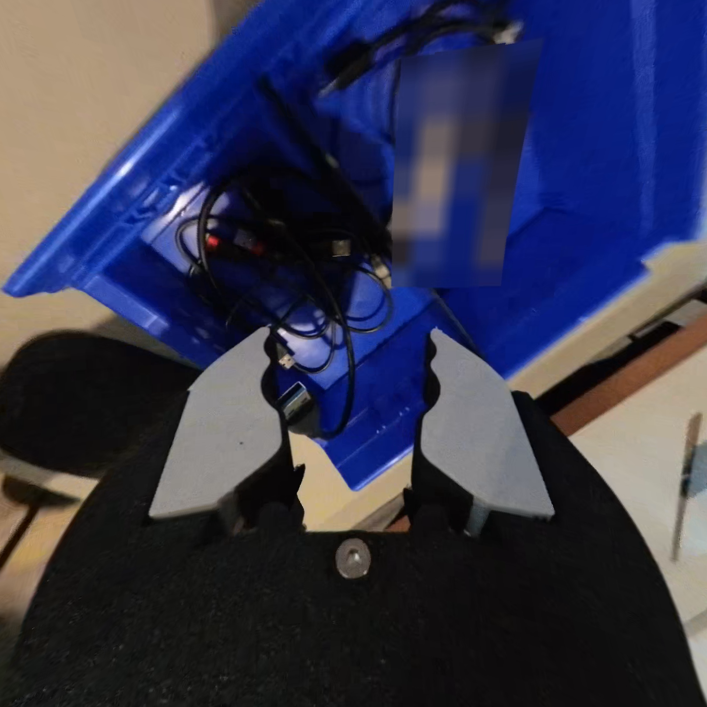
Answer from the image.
- Looking at this photo, is the surface at (282, 336) or the surface at (67, 278) farther from where the picture was taken?
- Farther: the surface at (282, 336)
- Can you measure the surface at (67, 278) to the surface at (666, 160)?
- Close to 31.1 cm.
- In the actual world, the surface at (210, 705) is how far from the surface at (667, 334)?
- About 56.9 cm, straight-line.
- how far away is the surface at (666, 160) from the camera in this shot
- The depth is 16.5 cm.
- Judge whether the surface at (667, 334) lies more than 90 cm away from the camera. Reply YES or NO.
- NO
- Estimate how far from the lens the surface at (482, 14) is.
- It's 16.9 cm away.
- From the surface at (482, 14), how far is the surface at (43, 418)?
- Approximately 38.4 cm.
